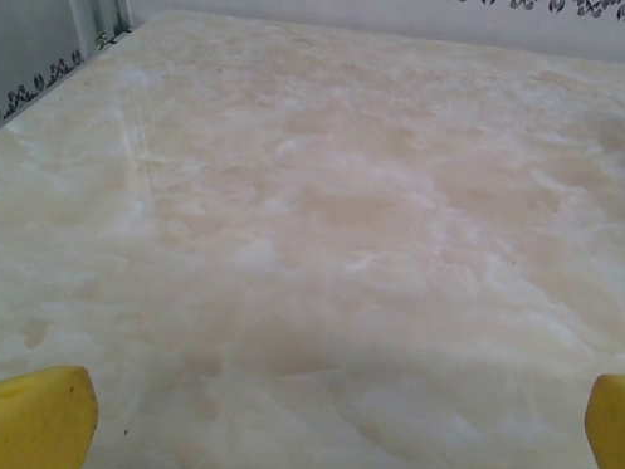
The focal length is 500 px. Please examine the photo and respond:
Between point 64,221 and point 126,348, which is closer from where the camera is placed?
point 126,348

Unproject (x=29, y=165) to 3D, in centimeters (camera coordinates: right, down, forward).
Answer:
(-15.7, -3.9, 28.0)

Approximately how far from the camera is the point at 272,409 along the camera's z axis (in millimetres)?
175

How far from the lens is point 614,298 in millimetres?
217

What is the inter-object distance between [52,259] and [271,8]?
1.129 ft

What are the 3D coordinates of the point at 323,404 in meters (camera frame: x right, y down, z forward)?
(0.004, 0.060, 0.177)

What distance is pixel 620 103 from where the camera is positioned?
369 millimetres

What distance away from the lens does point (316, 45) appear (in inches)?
16.83

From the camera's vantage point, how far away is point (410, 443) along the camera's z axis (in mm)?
167

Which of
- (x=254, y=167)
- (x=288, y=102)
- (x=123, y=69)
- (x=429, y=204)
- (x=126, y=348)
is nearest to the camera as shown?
(x=126, y=348)

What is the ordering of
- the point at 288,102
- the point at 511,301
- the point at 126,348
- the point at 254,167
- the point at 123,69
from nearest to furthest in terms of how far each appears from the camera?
the point at 126,348 < the point at 511,301 < the point at 254,167 < the point at 288,102 < the point at 123,69

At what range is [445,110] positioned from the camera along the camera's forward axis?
348 millimetres

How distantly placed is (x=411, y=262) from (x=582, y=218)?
0.350 ft

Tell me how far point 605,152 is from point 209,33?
0.337 meters

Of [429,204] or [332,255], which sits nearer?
[332,255]

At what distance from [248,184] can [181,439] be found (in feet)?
0.469

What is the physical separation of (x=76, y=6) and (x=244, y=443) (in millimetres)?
445

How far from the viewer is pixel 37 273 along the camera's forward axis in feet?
0.720

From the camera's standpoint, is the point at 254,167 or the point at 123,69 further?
the point at 123,69

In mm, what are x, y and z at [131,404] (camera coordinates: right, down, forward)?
(-62, 58, 175)

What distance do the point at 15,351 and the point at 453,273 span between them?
18.1 cm

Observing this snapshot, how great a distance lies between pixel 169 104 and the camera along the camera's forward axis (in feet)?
1.106

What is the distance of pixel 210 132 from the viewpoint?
0.312 m
